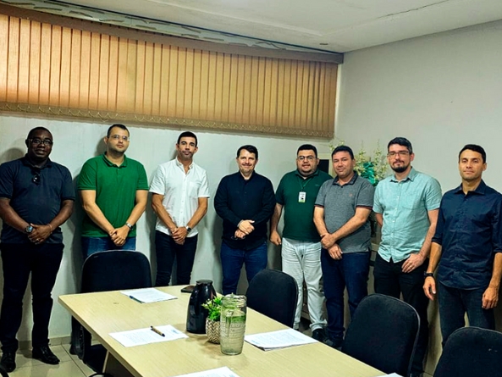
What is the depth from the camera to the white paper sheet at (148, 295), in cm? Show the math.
Opposite edges: (121, 292), (177, 297)
Actual span across the view ≈ 32.8 cm
Span in the image = sqrt((177 - 121)^2 + (297 - 292)^2) = 56 px
Focal length ≈ 540 px
Distance = focal length * actual span / span in the image = 540 * 32.8 / 56 = 316.3 cm
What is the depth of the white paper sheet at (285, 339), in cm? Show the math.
Opposite edges: (244, 337), (317, 341)
Actual span across the view ≈ 33.3 cm
Span in the image = sqrt((317 - 244)^2 + (341 - 337)^2) = 73 px
Distance = focal length * actual span / span in the image = 540 * 33.3 / 73 = 246.3 cm
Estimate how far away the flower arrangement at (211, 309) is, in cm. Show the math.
Opposite edges: (217, 295), (217, 321)
Actual span across the view ≈ 11.0 cm
Span in the image = 321 - 295 = 26 px
Distance = focal length * actual span / span in the image = 540 * 11.0 / 26 = 228.5 cm
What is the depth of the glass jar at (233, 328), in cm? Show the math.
Opposite edges: (234, 294), (230, 355)
Actual span across the view ≈ 24.9 cm
Span in the image = sqrt((234 - 230)^2 + (355 - 294)^2) = 61 px
Distance = focal length * actual span / span in the image = 540 * 24.9 / 61 = 220.4 cm
